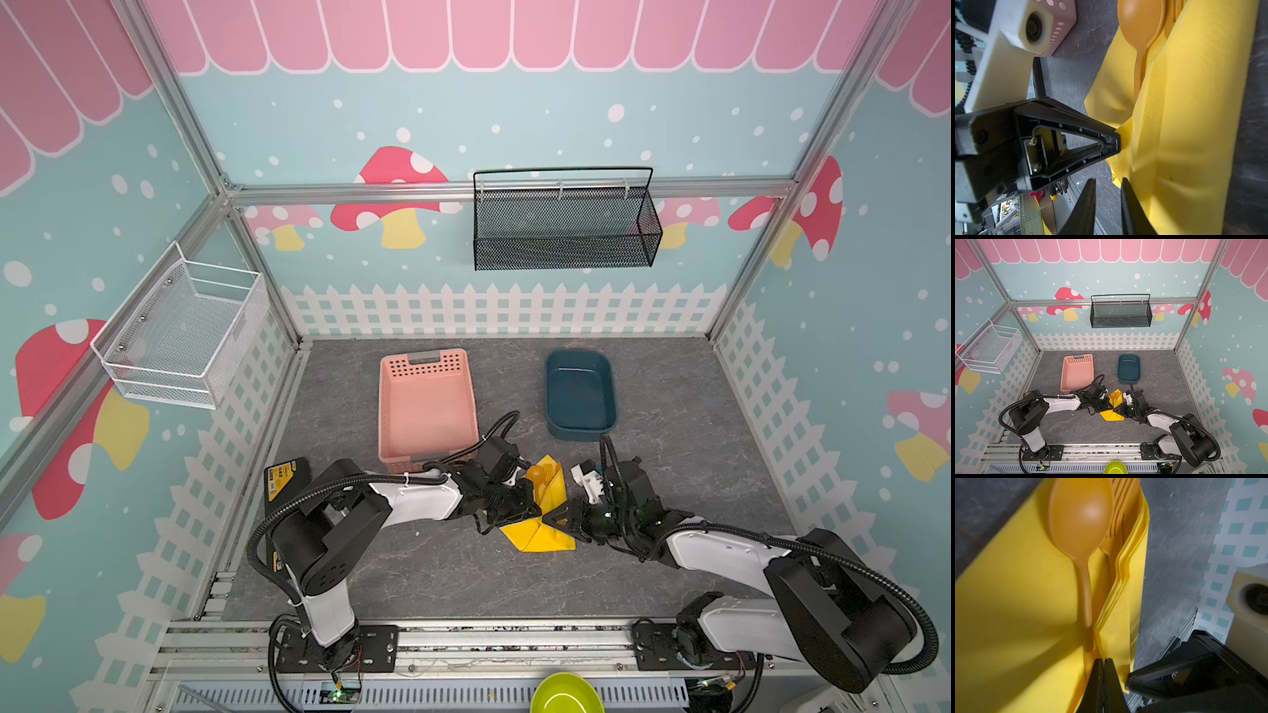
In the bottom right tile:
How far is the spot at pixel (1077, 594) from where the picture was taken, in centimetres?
9.0

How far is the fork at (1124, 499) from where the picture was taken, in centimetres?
8.7

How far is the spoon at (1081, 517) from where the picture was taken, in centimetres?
6.9

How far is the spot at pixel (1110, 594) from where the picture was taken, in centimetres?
9.4

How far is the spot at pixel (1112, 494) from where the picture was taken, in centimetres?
7.5

